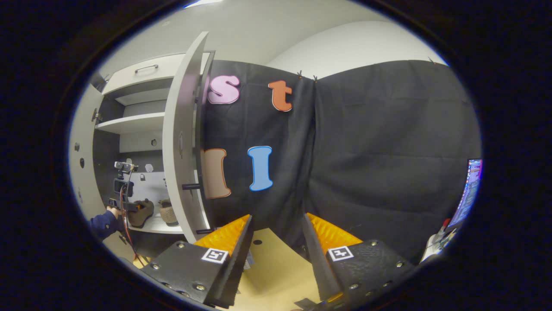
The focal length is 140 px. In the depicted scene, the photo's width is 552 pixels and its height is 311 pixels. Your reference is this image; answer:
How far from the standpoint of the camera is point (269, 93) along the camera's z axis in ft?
2.799

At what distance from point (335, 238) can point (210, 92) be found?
0.898 m

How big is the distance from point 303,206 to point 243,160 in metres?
0.685

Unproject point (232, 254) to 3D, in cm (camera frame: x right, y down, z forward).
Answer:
(-3.1, 7.5, 7.1)

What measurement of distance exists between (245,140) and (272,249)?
0.844 m

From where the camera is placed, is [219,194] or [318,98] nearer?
[219,194]

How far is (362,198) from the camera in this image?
0.653 meters

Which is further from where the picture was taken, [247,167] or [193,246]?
[247,167]

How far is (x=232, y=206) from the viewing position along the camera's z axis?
0.831 meters

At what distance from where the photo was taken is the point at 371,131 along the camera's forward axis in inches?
24.38

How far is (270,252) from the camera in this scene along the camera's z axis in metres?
0.722

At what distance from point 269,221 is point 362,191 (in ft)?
2.356

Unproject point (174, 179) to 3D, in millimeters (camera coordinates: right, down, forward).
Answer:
(-136, 31, 147)

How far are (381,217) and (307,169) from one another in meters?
0.650

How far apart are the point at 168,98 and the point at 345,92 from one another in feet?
3.125

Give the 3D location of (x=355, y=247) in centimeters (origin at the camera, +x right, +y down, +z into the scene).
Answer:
(5.3, 6.7, 6.3)

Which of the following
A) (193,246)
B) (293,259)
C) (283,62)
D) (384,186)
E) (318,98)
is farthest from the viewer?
(283,62)

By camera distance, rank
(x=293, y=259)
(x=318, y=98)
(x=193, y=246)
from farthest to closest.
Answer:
(x=318, y=98), (x=293, y=259), (x=193, y=246)

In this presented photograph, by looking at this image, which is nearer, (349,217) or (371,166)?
(371,166)

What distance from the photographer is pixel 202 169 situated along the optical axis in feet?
1.383

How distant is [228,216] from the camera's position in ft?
2.709

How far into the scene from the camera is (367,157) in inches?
25.28

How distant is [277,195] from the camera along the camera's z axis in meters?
0.965
